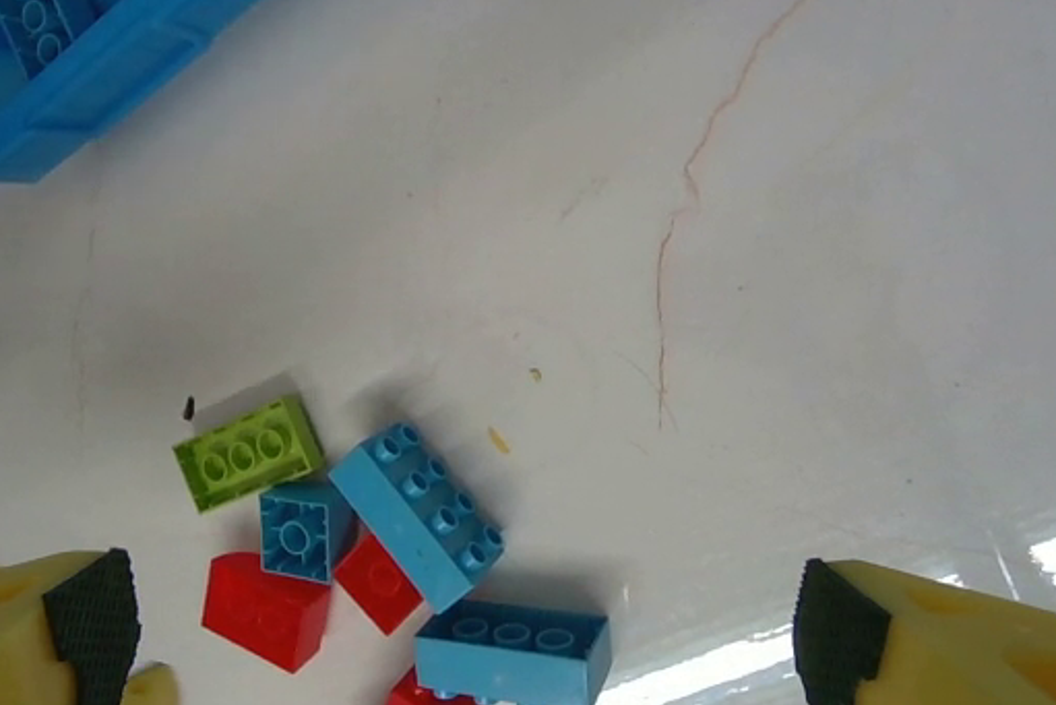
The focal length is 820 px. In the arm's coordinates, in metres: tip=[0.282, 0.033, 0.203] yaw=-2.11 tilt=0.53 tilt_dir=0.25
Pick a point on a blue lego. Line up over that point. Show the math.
Blue lego: at (391, 480)
Where the gripper would land: (686, 351)
Error right in the picture ≈ -0.095 m
Error up in the picture ≈ -0.048 m
Picture right, in the arm's axes = (cos(yaw), sin(yaw)) = (cos(-2.11), sin(-2.11)) = (-0.513, -0.858)
Picture up, in the arm's axes = (-sin(yaw), cos(yaw)) = (0.858, -0.513)
Move = error right * picture right + error up * picture up = -0.095 * (-0.513, -0.858) + (-0.048) * (0.858, -0.513) = (0.008, 0.106) m
Goal = tip + move = (0.282, 0.033) + (0.008, 0.106) = (0.290, 0.139) m
Length of the move = sqrt(0.008^2 + 0.106^2) = 0.106 m
Already lined up (within 0.02 m)? 0.106 >= 0.02, so no
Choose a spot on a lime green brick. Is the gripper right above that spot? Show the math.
Lime green brick: at (263, 449)
Where the gripper would land: (686, 351)
Error right in the picture ≈ -0.163 m
Error up in the picture ≈ -0.050 m
Picture right, in the arm's axes = (cos(yaw), sin(yaw)) = (cos(-2.11), sin(-2.11)) = (-0.513, -0.858)
Picture up, in the arm's axes = (-sin(yaw), cos(yaw)) = (0.858, -0.513)
Move = error right * picture right + error up * picture up = -0.163 * (-0.513, -0.858) + (-0.050) * (0.858, -0.513) = (0.041, 0.166) m
Goal = tip + move = (0.282, 0.033) + (0.041, 0.166) = (0.323, 0.199) m
Length of the move = sqrt(0.041^2 + 0.166^2) = 0.171 m
Lined up (within 0.02 m)? 0.171 >= 0.02, so no
